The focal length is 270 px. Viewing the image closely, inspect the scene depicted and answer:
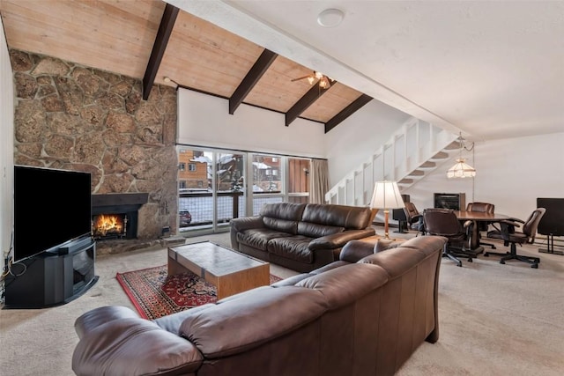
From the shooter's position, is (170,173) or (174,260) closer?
(174,260)

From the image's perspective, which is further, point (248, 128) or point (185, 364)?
point (248, 128)

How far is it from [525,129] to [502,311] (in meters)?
4.30

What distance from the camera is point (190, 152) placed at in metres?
6.13

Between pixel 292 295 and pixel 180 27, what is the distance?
4855mm

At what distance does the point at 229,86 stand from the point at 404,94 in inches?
156

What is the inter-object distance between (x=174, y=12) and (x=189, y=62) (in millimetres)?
1260

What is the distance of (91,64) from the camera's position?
4.56 m

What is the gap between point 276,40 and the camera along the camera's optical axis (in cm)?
209

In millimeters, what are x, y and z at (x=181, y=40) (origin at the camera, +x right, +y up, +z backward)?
(-1731, 2525, -4621)

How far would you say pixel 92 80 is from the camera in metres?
4.62

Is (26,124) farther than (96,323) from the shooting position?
Yes

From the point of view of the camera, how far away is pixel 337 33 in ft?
6.49

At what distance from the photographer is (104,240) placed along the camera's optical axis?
4688mm

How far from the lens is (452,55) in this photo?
7.66 feet

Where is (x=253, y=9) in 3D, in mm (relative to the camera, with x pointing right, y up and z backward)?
(-181, 1129, -1700)

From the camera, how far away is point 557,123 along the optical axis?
15.2ft

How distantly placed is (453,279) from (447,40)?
9.21ft

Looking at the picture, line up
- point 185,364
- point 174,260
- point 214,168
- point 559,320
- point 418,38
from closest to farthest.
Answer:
point 185,364
point 418,38
point 559,320
point 174,260
point 214,168

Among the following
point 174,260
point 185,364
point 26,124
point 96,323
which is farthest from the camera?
point 26,124

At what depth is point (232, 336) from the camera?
2.65 ft

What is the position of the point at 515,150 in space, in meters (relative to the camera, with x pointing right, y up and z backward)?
(5.10, 0.83, -5.88)

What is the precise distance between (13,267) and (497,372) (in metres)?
4.19
